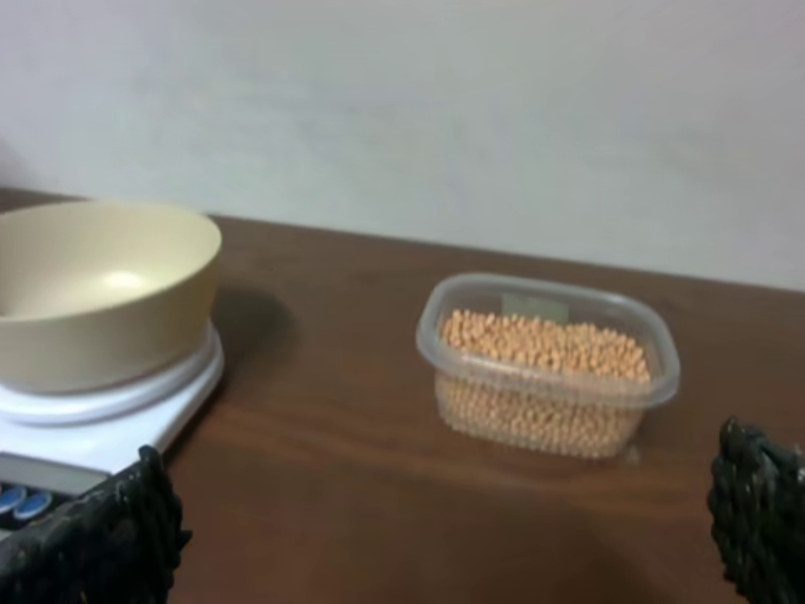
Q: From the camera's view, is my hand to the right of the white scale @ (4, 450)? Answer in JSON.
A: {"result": true}
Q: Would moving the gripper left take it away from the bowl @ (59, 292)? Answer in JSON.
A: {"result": false}
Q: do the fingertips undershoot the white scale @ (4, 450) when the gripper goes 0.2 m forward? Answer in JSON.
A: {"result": false}
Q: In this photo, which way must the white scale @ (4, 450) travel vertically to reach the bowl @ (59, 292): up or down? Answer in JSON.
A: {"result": "up"}
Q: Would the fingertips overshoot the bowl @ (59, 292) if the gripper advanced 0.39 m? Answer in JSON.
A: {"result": true}
